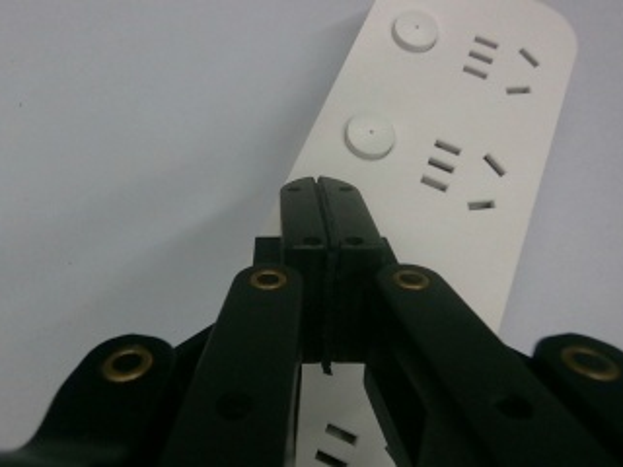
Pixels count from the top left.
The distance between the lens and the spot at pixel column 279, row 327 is 0.064 metres.
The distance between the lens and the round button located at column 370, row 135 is 0.126 metres.
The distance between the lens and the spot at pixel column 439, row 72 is 0.137 metres.
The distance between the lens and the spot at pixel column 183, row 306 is 0.136 metres.
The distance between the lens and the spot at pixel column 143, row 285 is 0.138 metres.
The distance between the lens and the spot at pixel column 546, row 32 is 0.145 metres.
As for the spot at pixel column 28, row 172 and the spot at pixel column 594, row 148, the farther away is the spot at pixel column 594, row 148.
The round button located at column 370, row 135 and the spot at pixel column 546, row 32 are 0.074 metres apart.
